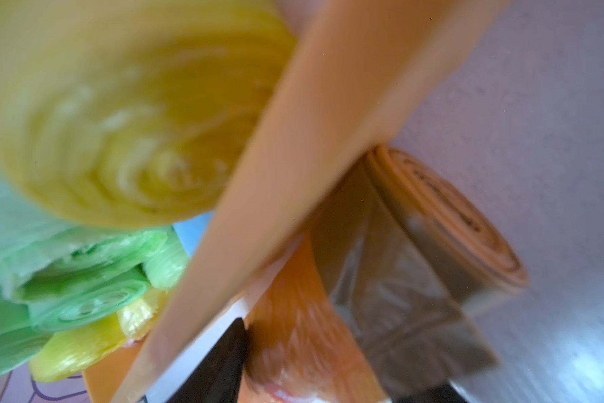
Q: I need to know whether the green roll near (64,314) is less than 20 cm from the hand's fingertips. Format: JSON
A: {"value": true}
